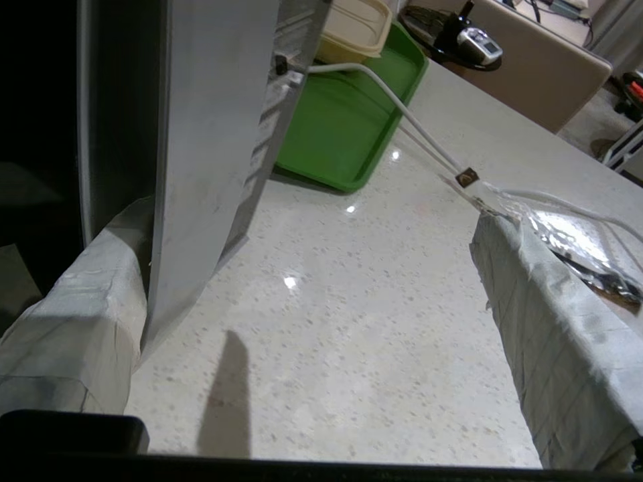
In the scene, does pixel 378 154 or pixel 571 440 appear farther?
pixel 378 154

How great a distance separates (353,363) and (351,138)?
0.692ft

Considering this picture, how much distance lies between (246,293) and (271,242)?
0.164 ft

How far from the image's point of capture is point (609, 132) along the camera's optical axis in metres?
2.42

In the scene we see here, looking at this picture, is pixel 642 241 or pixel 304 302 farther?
pixel 642 241

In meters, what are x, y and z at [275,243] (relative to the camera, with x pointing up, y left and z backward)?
(-0.002, 0.037, -0.332)

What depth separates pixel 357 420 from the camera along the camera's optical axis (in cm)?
26.8

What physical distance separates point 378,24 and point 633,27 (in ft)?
9.28

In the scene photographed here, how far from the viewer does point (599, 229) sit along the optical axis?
48.4cm

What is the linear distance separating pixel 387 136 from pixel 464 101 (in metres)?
0.20

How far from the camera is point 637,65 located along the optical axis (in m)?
2.67

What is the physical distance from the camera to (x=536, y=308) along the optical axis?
9.9 cm

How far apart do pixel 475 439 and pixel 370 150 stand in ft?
0.82

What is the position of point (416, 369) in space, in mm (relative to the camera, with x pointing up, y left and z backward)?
(-90, -66, -309)

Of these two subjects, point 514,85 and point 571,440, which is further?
point 514,85

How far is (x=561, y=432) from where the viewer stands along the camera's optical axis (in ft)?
0.29

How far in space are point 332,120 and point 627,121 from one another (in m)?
2.84

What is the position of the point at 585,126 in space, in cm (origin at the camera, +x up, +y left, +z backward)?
(59.2, -135.8, -235.6)

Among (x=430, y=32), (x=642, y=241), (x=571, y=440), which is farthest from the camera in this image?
(x=430, y=32)

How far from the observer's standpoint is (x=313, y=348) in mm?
291

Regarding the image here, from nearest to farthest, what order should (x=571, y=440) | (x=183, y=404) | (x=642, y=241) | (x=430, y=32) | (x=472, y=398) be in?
(x=571, y=440)
(x=183, y=404)
(x=472, y=398)
(x=642, y=241)
(x=430, y=32)

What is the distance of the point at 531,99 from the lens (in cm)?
153.5

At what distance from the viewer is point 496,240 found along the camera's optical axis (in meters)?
0.12
